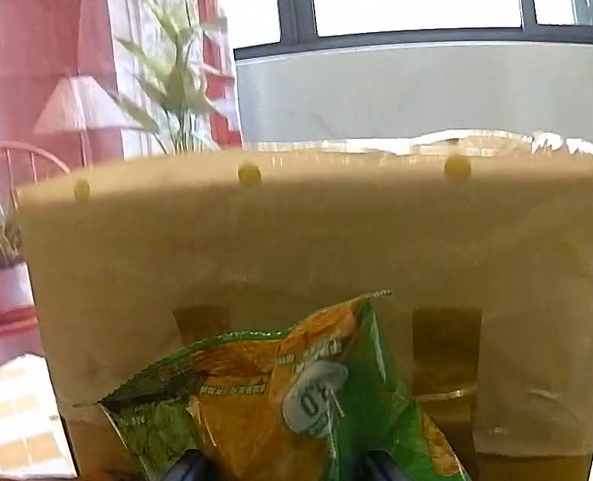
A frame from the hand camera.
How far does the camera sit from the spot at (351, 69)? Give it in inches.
65.7in.
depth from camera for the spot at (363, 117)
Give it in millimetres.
1682mm.
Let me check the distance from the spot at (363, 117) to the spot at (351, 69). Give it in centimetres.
15.0cm.
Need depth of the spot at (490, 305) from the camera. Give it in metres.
0.223m.
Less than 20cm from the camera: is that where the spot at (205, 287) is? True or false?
False.
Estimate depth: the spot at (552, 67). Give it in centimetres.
152.6cm.
